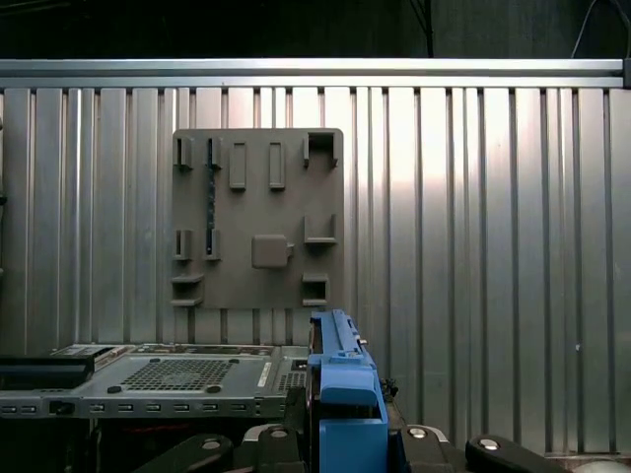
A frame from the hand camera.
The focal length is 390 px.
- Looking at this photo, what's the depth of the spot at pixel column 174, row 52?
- 49.9 in
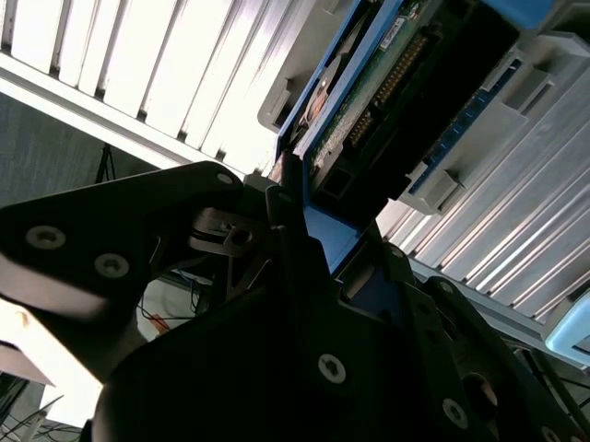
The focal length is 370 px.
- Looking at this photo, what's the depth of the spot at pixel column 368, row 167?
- 4.7 in
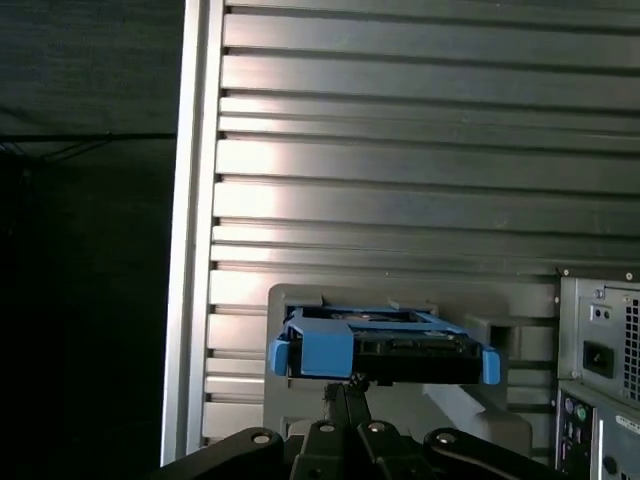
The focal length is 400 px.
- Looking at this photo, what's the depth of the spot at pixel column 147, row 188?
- 44.7 in
